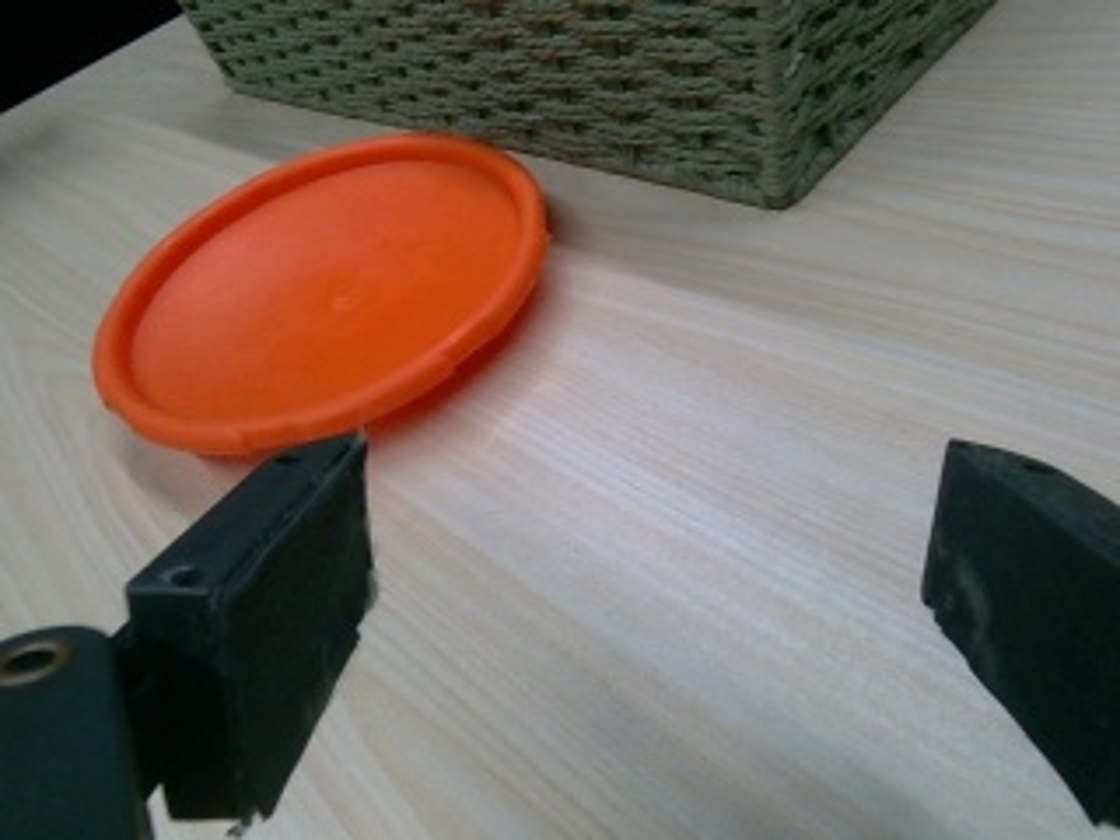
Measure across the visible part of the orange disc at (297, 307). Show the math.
Real size ≈ 14.5 cm
Endpoints: (106, 403), (538, 187)
Apparent size = √((538 - 106)² + (403 - 187)²) = 483 px
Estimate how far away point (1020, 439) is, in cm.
16.1
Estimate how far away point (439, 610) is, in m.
0.170
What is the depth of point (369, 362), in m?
0.230
